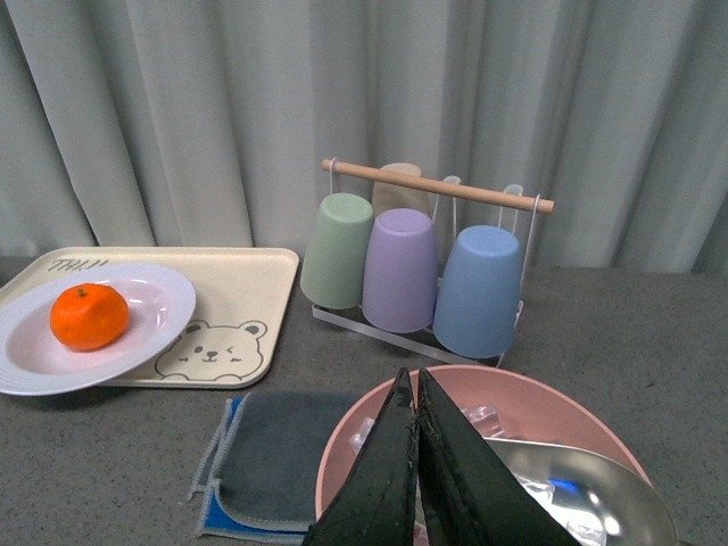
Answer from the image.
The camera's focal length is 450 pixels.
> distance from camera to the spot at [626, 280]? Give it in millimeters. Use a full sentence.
The spot at [626, 280] lies at roughly 635 mm from the camera.
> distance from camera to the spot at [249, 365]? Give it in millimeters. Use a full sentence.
The spot at [249, 365] lies at roughly 489 mm from the camera.
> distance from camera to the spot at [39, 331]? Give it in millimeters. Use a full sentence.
The spot at [39, 331] lies at roughly 519 mm from the camera.
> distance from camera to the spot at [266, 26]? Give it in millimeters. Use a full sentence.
The spot at [266, 26] lies at roughly 506 mm from the camera.
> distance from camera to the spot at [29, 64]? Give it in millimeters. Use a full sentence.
The spot at [29, 64] lies at roughly 516 mm from the camera.
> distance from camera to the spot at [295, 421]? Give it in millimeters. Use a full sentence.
The spot at [295, 421] lies at roughly 412 mm from the camera.
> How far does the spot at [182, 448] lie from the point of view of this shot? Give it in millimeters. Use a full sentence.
The camera's distance to the spot at [182, 448] comes out to 404 mm.
